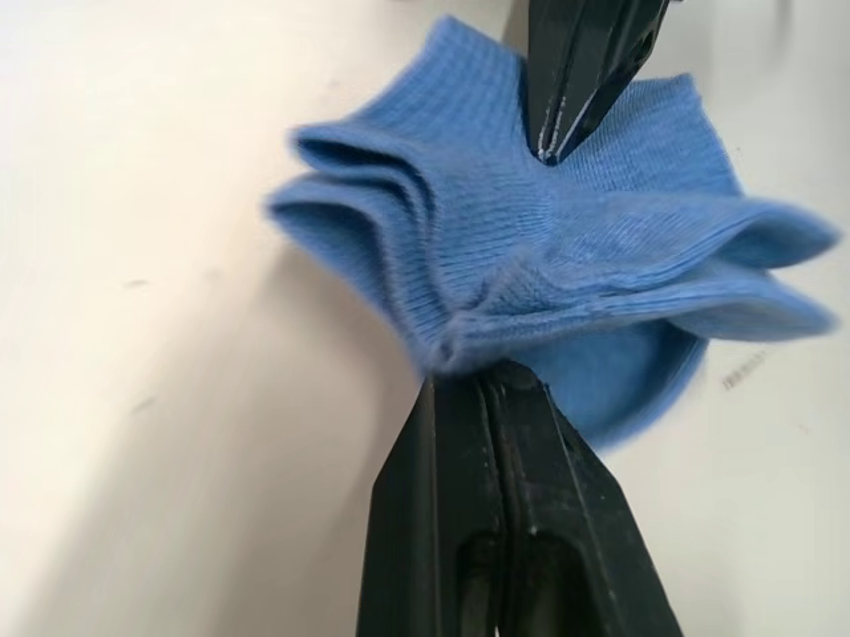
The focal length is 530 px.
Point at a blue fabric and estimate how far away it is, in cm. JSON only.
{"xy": [526, 292], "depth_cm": 8.3}
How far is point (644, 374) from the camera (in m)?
0.11
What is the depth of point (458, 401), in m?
0.07
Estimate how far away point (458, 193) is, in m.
0.10
